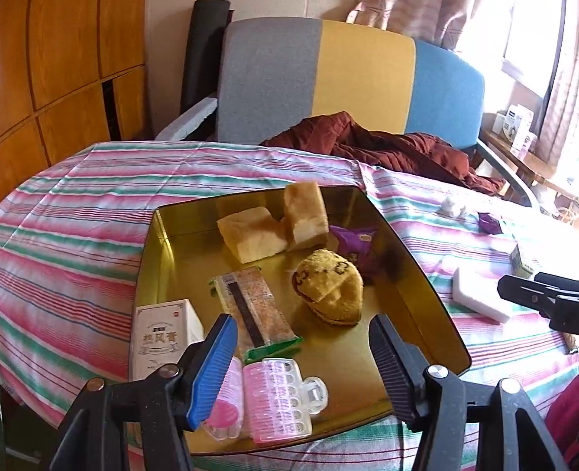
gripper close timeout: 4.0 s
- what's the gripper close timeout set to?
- It's set to 4.0 s.
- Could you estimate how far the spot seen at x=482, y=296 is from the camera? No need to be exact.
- 0.27 meters.
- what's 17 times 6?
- 17 times 6 is 102.
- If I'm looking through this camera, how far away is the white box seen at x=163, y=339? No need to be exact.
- 0.18 meters.
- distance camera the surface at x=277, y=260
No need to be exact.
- 0.32 meters.
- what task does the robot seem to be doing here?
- It looks like a pick-and-place job, moving small items into or out of a container.
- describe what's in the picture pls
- A black gripper is over a gold tray holding a white box, a pink and white bottle-like item, a clear packet, tan blocks and a crumpled gold item, with a striped cloth underneath and a grey, yellow and blue panel behind.
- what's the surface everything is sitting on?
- It's a bed or table-like surface covered with a striped cloth in pink, green, white and purple.
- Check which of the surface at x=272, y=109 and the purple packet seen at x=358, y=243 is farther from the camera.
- The surface at x=272, y=109.
